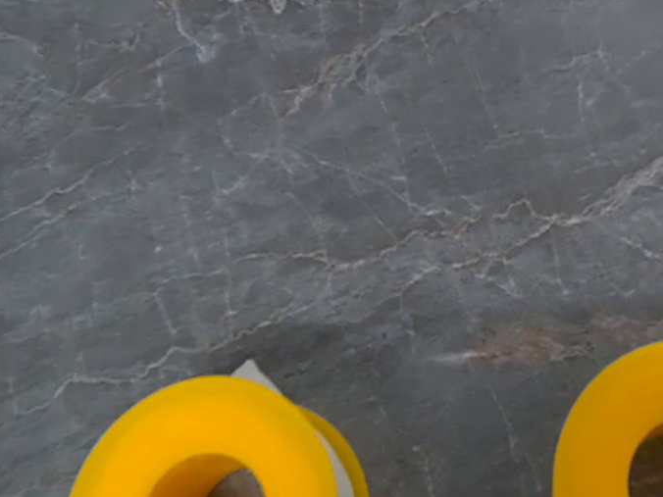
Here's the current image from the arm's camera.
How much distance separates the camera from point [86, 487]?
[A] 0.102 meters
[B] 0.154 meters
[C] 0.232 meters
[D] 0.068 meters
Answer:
[B]
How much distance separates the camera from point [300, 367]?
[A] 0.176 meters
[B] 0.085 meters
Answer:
[A]
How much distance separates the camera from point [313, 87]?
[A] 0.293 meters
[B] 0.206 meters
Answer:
[B]
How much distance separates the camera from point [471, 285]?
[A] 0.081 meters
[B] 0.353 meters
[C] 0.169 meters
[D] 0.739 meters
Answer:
[C]
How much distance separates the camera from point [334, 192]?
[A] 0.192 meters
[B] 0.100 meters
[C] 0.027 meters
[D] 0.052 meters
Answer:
[A]
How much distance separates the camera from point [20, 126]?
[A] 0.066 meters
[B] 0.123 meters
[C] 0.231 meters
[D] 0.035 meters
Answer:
[C]
